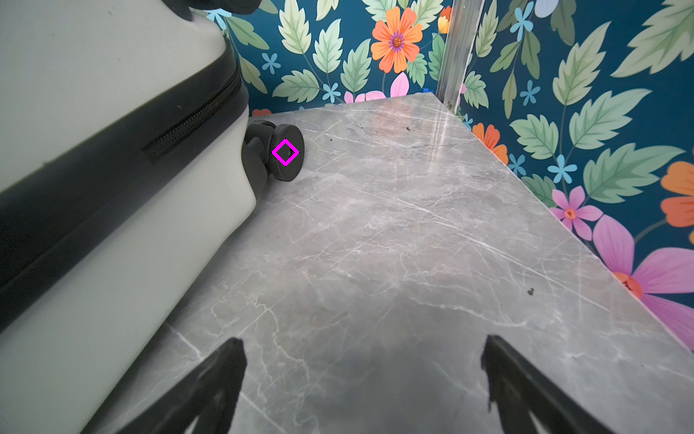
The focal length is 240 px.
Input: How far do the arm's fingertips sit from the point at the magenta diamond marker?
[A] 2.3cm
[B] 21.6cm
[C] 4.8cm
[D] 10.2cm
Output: [B] 21.6cm
